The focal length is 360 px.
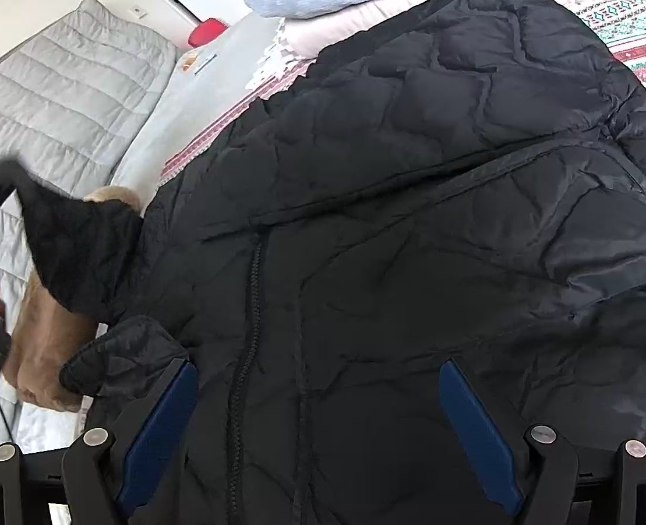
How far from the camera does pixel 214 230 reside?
0.34 metres

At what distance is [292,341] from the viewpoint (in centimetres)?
22.1

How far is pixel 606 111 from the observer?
0.481 feet

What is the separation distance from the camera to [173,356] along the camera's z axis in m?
0.27

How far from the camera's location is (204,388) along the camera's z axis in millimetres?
252

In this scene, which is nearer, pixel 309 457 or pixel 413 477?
pixel 413 477

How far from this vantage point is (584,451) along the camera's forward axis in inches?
2.43

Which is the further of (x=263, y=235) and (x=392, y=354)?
(x=263, y=235)

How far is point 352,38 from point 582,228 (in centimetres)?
37.7

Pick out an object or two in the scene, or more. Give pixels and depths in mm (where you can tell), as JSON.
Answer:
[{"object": "brown garment", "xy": [51, 323], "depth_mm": 516}, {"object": "large black quilted jacket", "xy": [436, 229], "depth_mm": 178}, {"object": "zipper", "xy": [254, 323], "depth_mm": 256}, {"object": "grey quilted cover", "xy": [28, 107]}]

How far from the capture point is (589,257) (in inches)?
4.80

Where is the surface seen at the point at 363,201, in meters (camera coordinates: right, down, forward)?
(0.027, -0.041, 0.240)

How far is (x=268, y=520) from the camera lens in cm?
16.8

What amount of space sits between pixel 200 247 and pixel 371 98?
214mm

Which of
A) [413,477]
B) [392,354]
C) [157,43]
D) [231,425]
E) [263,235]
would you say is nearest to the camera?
[413,477]

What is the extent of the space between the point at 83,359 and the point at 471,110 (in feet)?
1.33

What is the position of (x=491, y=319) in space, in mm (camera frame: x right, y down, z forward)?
(75, 25, 147)

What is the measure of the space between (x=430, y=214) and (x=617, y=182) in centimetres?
9.9
